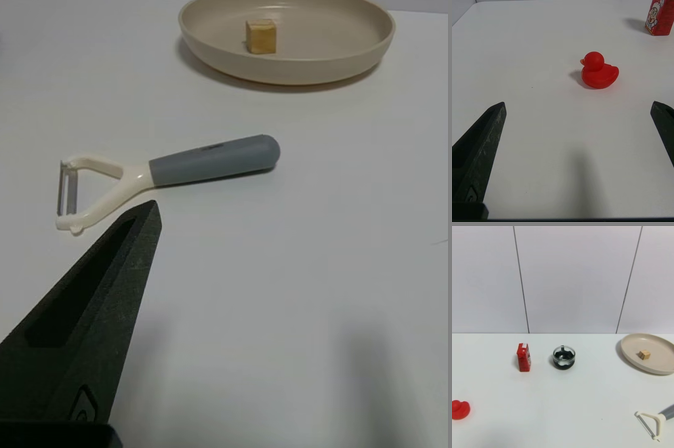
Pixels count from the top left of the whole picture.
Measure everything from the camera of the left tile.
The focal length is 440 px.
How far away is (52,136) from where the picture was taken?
0.352 metres

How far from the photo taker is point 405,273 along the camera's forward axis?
0.229 meters

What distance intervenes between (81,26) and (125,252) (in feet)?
1.700

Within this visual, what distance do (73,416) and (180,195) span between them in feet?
0.714

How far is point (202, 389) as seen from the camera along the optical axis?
0.188 meters

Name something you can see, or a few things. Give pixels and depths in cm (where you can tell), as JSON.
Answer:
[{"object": "cube", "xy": [261, 36], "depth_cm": 43.3}, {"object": "plate", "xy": [352, 51]}]

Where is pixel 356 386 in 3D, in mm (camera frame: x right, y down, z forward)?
(57, 70, 183)

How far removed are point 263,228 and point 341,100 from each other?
18.9 centimetres

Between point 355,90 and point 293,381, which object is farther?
point 355,90

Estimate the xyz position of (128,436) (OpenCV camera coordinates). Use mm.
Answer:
(-36, 83, 175)

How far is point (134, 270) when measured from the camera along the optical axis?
11.3 cm

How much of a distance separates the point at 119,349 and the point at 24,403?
0.095ft

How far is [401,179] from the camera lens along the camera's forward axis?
0.970ft

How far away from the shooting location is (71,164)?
1.037ft

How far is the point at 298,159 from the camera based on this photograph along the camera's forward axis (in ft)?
1.047

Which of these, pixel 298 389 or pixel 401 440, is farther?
pixel 298 389

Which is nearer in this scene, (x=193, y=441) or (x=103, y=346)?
(x=103, y=346)

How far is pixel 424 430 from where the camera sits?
0.545 ft
